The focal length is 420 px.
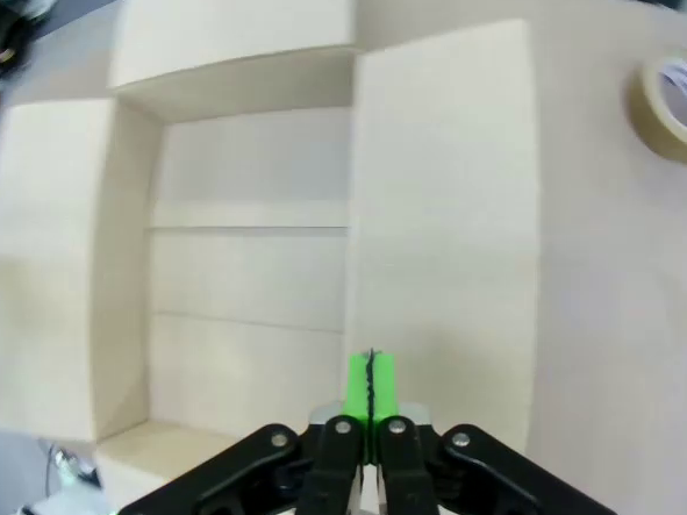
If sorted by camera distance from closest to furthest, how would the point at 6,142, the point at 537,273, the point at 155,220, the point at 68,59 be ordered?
1. the point at 537,273
2. the point at 6,142
3. the point at 155,220
4. the point at 68,59

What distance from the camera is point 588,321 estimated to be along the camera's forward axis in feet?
1.090

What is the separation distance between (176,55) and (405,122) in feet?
0.725

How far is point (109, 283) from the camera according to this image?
1.209 ft

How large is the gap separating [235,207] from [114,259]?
0.449 feet

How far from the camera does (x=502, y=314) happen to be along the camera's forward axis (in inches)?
8.53

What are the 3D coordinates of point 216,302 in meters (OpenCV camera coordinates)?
(-0.130, 0.046, 0.411)

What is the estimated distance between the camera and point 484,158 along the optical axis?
22.9cm

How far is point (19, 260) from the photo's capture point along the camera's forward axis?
316mm

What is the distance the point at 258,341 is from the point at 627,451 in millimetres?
392

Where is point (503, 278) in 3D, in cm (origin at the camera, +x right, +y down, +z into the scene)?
(8.9, 1.1, 21.7)

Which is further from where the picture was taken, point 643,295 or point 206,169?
point 206,169

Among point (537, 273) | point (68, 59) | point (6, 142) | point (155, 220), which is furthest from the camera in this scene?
point (68, 59)

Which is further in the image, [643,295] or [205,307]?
[205,307]

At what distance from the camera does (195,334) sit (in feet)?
1.360

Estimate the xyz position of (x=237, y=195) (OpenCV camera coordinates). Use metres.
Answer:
(-0.109, -0.063, 0.414)

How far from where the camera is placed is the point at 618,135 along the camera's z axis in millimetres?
332

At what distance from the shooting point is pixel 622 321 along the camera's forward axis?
0.323 metres

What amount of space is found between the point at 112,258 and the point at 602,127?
503 millimetres

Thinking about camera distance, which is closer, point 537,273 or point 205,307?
point 537,273

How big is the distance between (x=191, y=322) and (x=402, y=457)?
37.2 centimetres

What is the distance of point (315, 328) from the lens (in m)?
0.388

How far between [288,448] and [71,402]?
35.4cm
